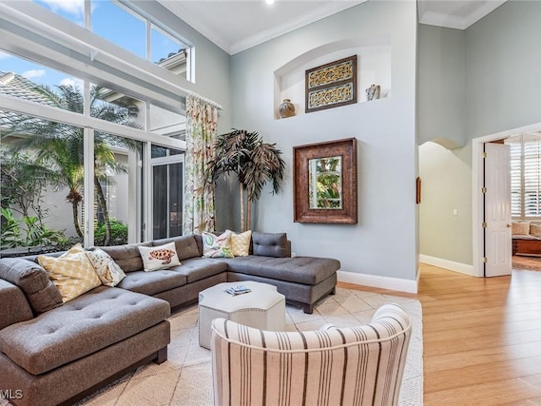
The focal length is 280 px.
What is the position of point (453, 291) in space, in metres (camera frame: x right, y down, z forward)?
(2.58, 1.25, 4.09)

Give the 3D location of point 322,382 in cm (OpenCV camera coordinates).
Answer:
(14, 49, 77)

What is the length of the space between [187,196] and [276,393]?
420cm

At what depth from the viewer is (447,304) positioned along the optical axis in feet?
11.7

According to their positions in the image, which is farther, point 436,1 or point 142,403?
point 436,1

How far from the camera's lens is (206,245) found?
412 cm

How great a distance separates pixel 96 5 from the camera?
3.52 m

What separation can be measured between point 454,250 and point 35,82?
22.0ft

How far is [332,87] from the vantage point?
15.8 ft

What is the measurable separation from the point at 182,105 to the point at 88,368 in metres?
4.02

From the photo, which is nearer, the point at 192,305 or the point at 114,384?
the point at 114,384

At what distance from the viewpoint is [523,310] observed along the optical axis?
3.38 metres

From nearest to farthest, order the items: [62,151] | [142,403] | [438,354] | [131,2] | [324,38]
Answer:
[142,403] → [438,354] → [62,151] → [131,2] → [324,38]

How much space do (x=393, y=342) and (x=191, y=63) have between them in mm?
5276

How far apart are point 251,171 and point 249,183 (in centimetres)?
20

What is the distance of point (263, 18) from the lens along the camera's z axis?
4.74 meters

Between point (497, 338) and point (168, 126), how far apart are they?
4.94m

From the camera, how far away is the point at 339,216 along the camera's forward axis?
4449 millimetres

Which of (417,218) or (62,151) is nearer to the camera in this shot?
(62,151)

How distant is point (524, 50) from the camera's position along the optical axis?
413 centimetres

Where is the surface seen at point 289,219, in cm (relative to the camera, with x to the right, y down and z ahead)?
(33, 28, 495)

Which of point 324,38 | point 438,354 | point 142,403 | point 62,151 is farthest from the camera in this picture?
point 324,38

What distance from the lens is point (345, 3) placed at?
4.39 meters
